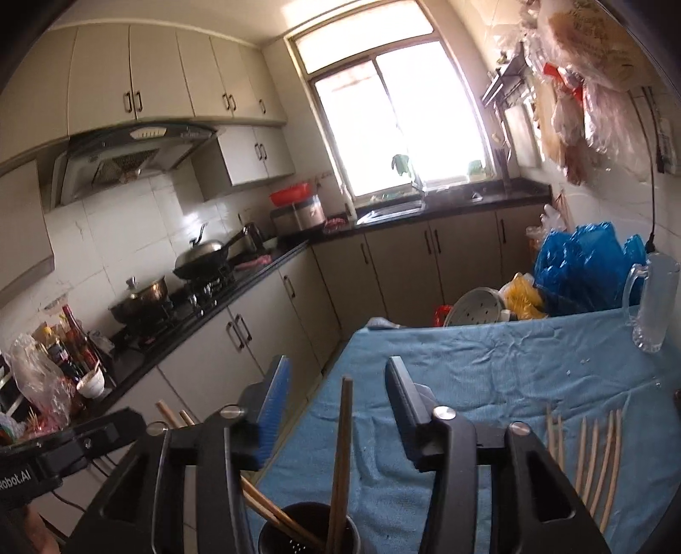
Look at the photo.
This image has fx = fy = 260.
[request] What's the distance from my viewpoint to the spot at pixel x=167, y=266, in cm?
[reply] Roughly 125.5 cm.
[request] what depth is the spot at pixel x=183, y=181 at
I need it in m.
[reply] Roughly 1.343 m.
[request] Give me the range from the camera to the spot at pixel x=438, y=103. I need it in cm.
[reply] Roughly 137.8 cm.
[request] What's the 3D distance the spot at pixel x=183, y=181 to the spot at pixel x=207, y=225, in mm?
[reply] Roughly 345 mm.
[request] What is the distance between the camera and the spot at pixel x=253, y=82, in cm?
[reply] Roughly 138.3 cm.
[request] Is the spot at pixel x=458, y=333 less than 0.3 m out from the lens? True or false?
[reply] False.
